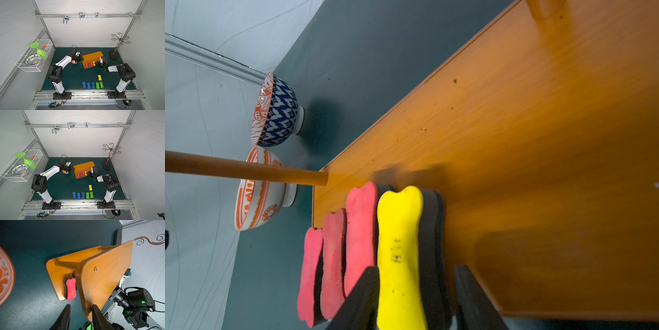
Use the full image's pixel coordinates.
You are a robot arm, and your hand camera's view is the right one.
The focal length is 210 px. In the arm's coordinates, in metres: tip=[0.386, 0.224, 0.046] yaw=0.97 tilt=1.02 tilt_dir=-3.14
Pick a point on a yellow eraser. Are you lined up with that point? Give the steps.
Yellow eraser: pixel (401, 254)
Spot straight below the gripper: (421, 283)
Gap right in the image: about -0.008 m
Gap up in the image: about 0.012 m
Image right, in the arm's axes = (cos(yaw), sin(yaw)) = (cos(0.97), sin(0.97)) = (0.565, 0.825)
Image up, in the arm's axes = (-sin(yaw), cos(yaw)) = (-0.825, 0.565)
Move = gap right * image right + gap up * image up = -0.008 * (0.565, 0.825) + 0.012 * (-0.825, 0.565) = (-0.014, 0.000) m
Goal = tip + move = (0.386, 0.224) + (-0.014, 0.000) = (0.372, 0.224) m
Distance to move = sqrt((-0.014)^2 + 0.000^2) = 0.014 m
Lined up (within 0.02 m)? 0.014 < 0.02, so yes
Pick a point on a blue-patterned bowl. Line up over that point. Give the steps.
Blue-patterned bowl: pixel (277, 109)
Spot straight below the gripper: (421, 283)
Gap right in the image: about -0.253 m
Gap up in the image: about 0.181 m
Image right, in the arm's axes = (cos(yaw), sin(yaw)) = (cos(0.97), sin(0.97)) = (0.565, 0.825)
Image up, in the arm's axes = (-sin(yaw), cos(yaw)) = (-0.825, 0.565)
Move = gap right * image right + gap up * image up = -0.253 * (0.565, 0.825) + 0.181 * (-0.825, 0.565) = (-0.292, -0.106) m
Goal = tip + move = (0.386, 0.224) + (-0.292, -0.106) = (0.094, 0.118) m
Distance to move = sqrt((-0.292)^2 + (-0.106)^2) = 0.311 m
Already lined up (within 0.02 m)? 0.311 >= 0.02, so no
